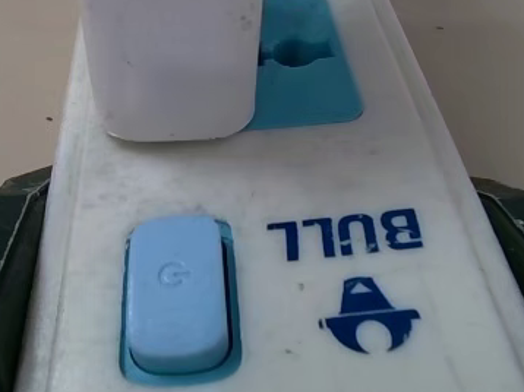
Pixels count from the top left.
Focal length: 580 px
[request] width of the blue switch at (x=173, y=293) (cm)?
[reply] Somewhere near 1.1 cm.
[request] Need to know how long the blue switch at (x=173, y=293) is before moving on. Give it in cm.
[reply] I'd guess 1.8 cm.
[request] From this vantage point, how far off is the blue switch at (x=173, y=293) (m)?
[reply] The blue switch at (x=173, y=293) sits about 0.064 m away.
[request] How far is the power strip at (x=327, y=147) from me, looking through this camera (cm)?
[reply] About 7.8 cm.
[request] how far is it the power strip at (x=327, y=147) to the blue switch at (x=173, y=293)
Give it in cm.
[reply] My estimate is 2.9 cm.
